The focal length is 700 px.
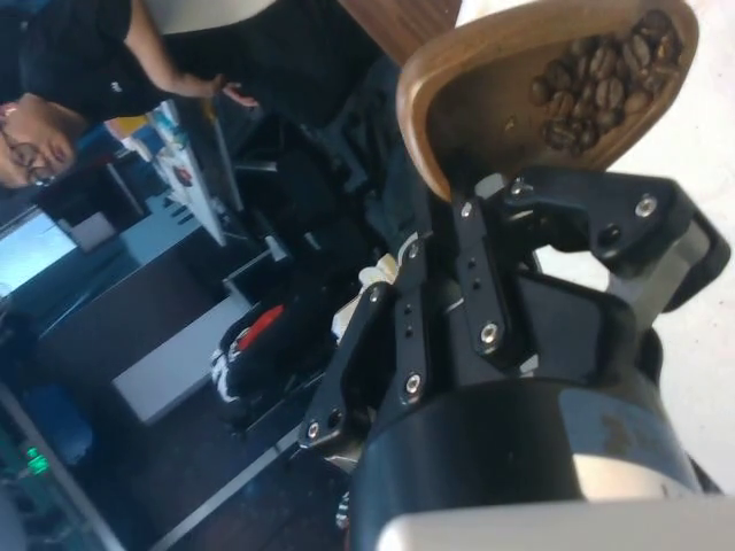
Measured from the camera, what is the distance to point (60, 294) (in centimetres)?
500.1

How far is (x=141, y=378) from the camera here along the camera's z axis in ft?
16.24

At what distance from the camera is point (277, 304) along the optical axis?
2.73 meters

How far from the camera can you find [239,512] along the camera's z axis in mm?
4621

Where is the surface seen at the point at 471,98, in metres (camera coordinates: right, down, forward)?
(0.032, -0.059, 0.219)

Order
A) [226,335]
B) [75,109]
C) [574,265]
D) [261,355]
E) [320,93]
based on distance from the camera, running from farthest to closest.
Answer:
[226,335], [261,355], [320,93], [75,109], [574,265]

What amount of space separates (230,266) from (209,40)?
11.853ft

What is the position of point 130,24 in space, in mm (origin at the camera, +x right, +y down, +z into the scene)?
(-502, -552, 1475)

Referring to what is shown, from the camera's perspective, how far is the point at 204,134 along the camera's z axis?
2.64m

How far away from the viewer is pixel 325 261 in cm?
268.7

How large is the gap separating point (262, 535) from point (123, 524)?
0.92 m

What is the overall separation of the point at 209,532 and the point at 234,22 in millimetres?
3758

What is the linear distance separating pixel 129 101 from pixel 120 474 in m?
3.68

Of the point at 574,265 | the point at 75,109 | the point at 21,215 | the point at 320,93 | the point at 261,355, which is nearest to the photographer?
the point at 574,265

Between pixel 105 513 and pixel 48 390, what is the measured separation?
0.87 meters

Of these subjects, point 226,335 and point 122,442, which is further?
point 122,442

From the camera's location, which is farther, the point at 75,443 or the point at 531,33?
the point at 75,443

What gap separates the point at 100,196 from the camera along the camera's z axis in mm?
3134

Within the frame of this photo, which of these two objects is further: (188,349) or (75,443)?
(188,349)

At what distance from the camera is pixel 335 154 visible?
10.258ft

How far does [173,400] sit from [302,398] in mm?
991

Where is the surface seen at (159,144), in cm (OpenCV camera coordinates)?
(-76.1, -51.8, 252.8)

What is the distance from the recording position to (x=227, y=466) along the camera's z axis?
477.0 cm
